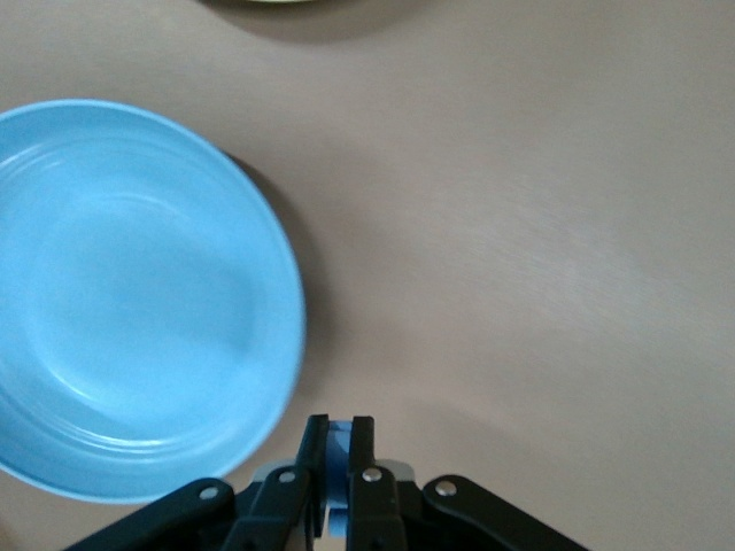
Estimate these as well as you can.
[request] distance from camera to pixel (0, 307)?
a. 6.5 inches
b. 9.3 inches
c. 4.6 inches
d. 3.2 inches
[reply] b. 9.3 inches
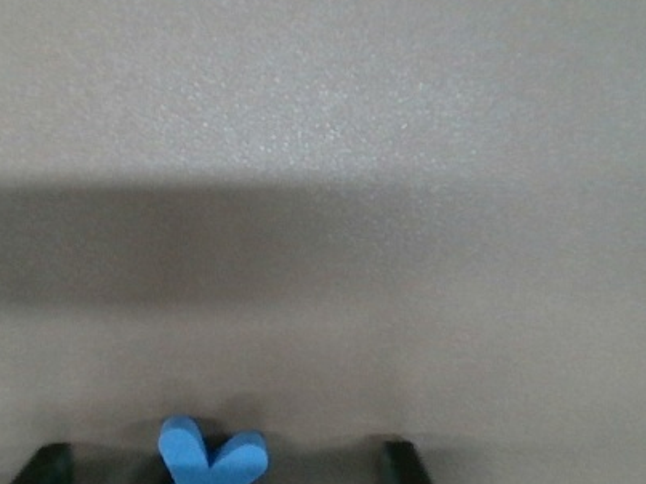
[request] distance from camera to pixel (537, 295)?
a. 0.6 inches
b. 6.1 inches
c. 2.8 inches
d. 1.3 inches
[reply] b. 6.1 inches
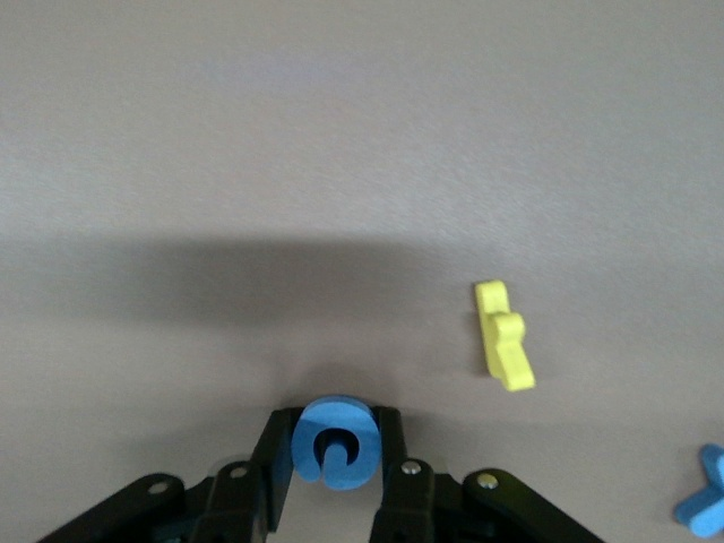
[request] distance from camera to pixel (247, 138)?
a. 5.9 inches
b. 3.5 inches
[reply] a. 5.9 inches
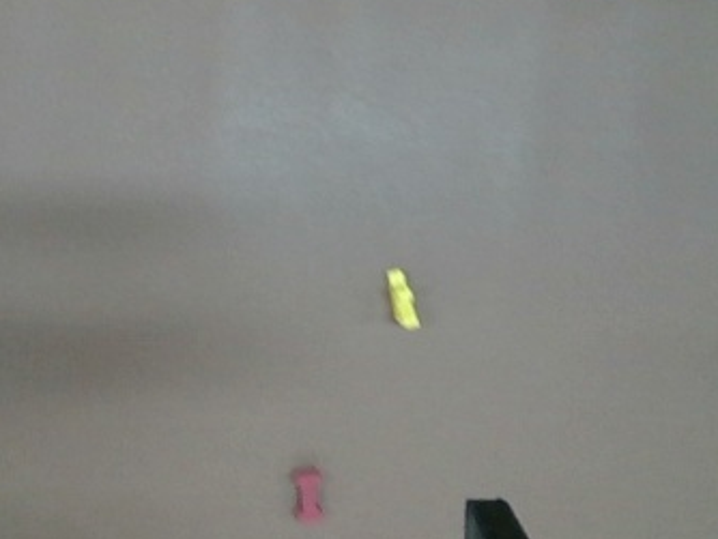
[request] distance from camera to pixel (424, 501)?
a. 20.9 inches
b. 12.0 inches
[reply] a. 20.9 inches
